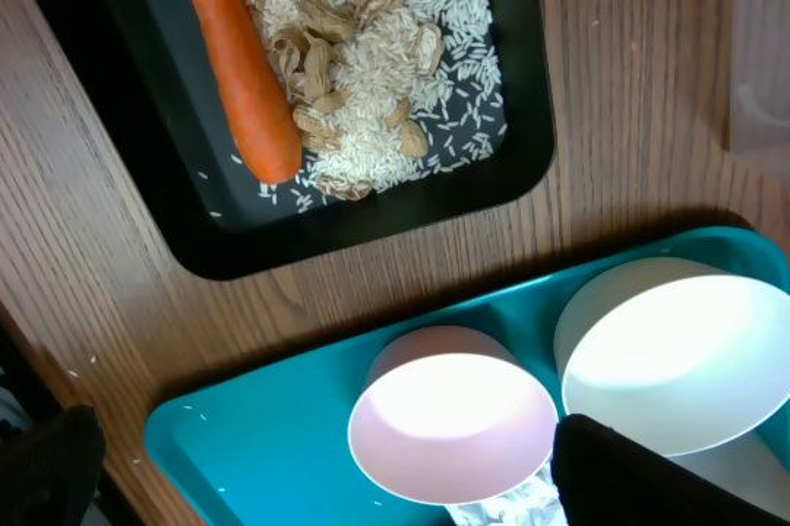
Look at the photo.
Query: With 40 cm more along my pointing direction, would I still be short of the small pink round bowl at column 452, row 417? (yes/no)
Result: no
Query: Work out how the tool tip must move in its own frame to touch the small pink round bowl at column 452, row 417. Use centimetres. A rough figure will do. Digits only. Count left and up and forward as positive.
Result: [-8, -16, 17]
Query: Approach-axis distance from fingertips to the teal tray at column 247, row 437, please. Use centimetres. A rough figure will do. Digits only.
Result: 19
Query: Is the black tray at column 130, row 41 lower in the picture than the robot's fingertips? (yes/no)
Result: no
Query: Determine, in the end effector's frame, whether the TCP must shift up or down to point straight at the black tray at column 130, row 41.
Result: up
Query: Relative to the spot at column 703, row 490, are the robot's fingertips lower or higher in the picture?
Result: higher
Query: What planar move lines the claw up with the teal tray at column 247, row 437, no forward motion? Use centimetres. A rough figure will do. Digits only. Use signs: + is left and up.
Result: [6, -20]
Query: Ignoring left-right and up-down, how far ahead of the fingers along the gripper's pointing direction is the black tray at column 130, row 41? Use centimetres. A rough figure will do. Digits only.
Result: 18
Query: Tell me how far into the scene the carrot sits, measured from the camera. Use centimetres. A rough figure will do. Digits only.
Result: 22
